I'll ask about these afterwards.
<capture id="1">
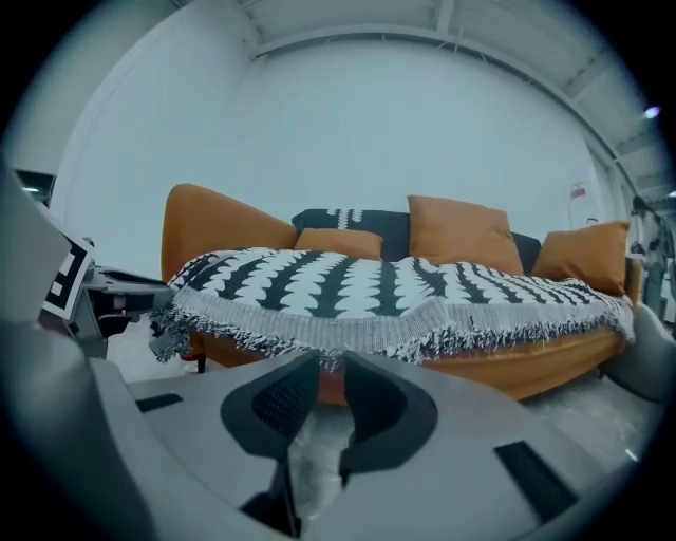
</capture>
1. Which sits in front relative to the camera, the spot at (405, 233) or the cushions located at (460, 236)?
The cushions located at (460, 236).
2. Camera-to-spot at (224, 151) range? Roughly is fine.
About 84 cm.
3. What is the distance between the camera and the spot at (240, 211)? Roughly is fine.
About 40 cm.
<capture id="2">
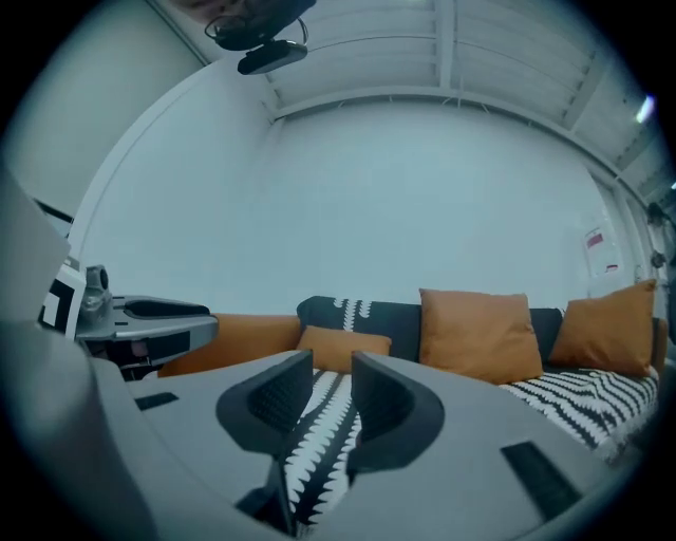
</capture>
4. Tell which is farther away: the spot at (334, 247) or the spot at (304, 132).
The spot at (304, 132).
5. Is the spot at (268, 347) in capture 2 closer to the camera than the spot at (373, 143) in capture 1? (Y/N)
Y.
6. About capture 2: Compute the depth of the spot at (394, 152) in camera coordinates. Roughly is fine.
About 101 cm.
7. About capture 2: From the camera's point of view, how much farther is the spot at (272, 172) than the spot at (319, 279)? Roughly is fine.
About 36 cm.
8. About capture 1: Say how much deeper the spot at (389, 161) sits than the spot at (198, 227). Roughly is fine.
About 49 cm.
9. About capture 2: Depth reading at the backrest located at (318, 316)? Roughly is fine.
About 73 cm.
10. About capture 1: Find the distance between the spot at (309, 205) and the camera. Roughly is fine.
About 87 cm.
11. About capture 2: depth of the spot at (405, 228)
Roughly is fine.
About 83 cm.
